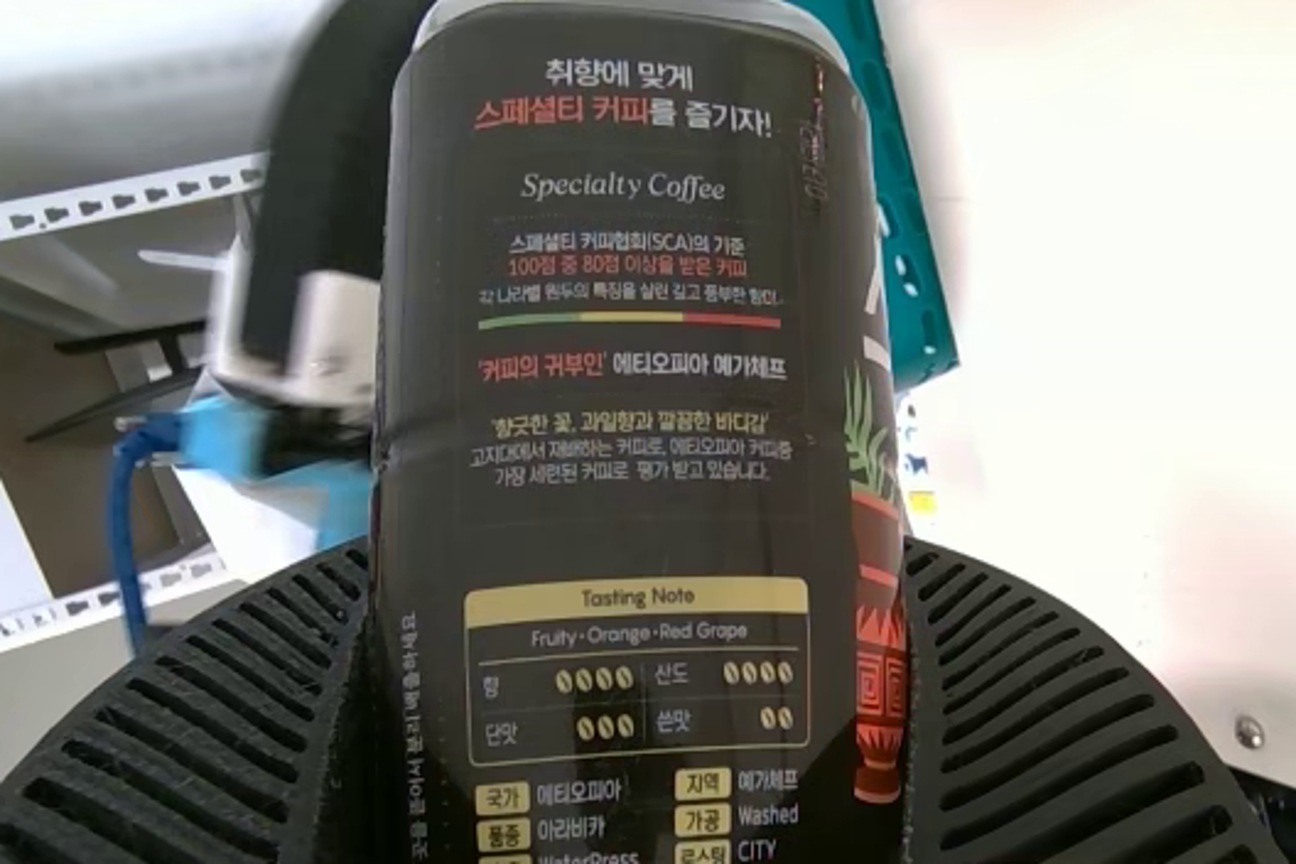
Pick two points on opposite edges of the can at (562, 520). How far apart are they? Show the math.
True size: about 5.3 cm
Edge pixels: (374, 520), (899, 520)
Size in the image = 899 - 374 = 525 px
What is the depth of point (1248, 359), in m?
0.349
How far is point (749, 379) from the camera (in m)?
0.094
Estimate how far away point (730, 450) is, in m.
0.092
